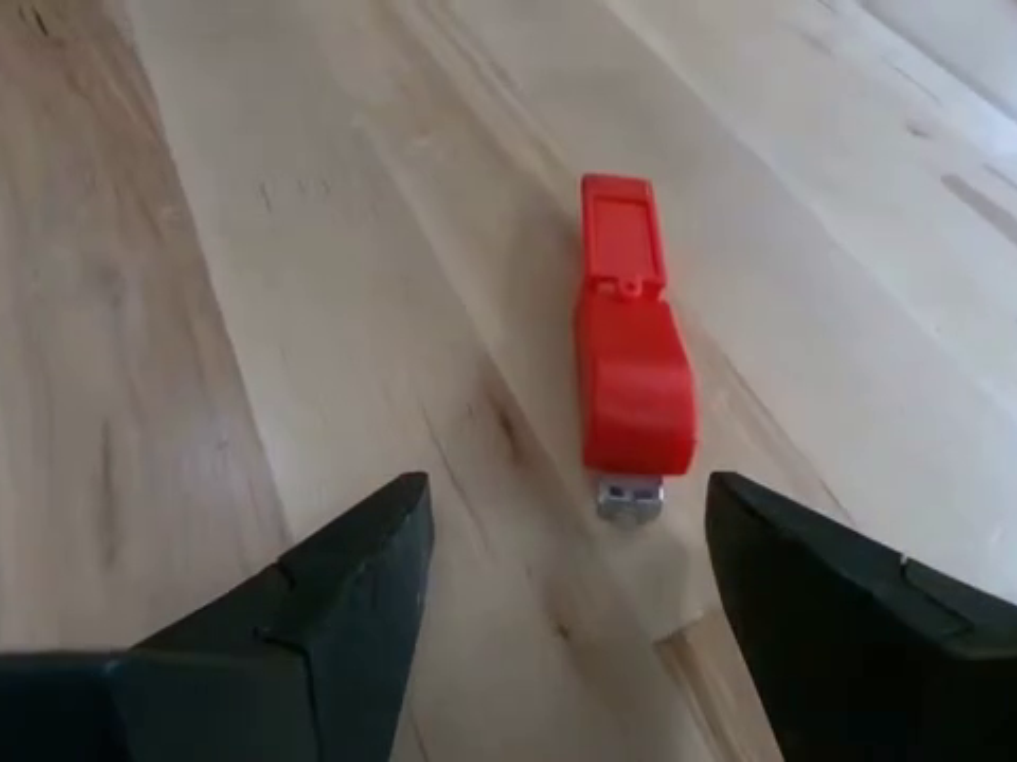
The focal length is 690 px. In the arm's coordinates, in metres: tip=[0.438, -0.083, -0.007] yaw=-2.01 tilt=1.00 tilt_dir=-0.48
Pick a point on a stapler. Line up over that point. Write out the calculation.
Stapler: at (630, 360)
Where the gripper would land: (578, 509)
Error right in the image: about 0.007 m
Error up in the image: about 0.018 m
Image right, in the arm's axes = (cos(yaw), sin(yaw)) = (cos(-2.01), sin(-2.01)) = (-0.425, -0.905)
Image up, in the arm's axes = (-sin(yaw), cos(yaw)) = (0.905, -0.425)
Move = error right * image right + error up * image up = 0.007 * (-0.425, -0.905) + 0.018 * (0.905, -0.425) = (0.013, -0.014) m
Goal = tip + move = (0.438, -0.083) + (0.013, -0.014) = (0.451, -0.097) m
Distance to move = sqrt(0.013^2 + (-0.014)^2) = 0.019 m
Lined up before the move (within 0.02 m)? 0.019 < 0.02, so yes
